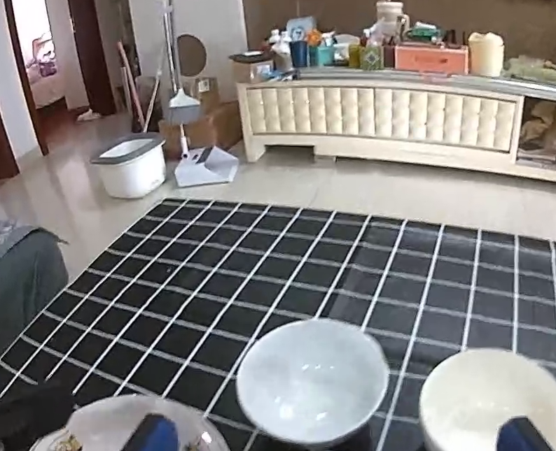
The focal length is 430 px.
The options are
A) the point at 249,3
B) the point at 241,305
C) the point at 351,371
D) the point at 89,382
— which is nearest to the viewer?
the point at 351,371

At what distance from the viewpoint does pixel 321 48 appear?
1.580 m

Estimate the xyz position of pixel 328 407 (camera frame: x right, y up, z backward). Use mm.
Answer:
(38, -143, -314)

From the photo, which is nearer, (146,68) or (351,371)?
(351,371)

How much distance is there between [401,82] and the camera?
148.5 centimetres

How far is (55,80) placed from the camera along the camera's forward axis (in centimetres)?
378.0

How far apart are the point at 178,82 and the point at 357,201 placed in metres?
0.879

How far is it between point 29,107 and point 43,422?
3.197 metres

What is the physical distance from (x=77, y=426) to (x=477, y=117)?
157.8 centimetres

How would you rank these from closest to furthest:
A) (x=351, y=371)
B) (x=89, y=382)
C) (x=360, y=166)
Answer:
(x=351, y=371) < (x=89, y=382) < (x=360, y=166)

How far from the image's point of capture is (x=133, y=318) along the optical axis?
0.465 metres

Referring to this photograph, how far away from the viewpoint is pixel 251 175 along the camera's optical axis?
179.8 centimetres

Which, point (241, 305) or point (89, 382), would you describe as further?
point (241, 305)

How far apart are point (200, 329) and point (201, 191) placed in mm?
1337

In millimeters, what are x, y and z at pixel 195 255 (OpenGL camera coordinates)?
(-108, -37, -554)

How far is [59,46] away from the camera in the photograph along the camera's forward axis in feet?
11.166

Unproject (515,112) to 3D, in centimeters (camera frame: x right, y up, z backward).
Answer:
(85.3, 45.8, -138.1)

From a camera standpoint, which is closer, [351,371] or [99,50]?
[351,371]

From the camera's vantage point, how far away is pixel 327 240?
1.782ft

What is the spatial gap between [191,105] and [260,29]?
0.567m

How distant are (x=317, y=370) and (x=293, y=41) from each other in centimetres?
155.0

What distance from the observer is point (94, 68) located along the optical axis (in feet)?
10.718

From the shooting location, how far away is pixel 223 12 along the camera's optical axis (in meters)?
1.945
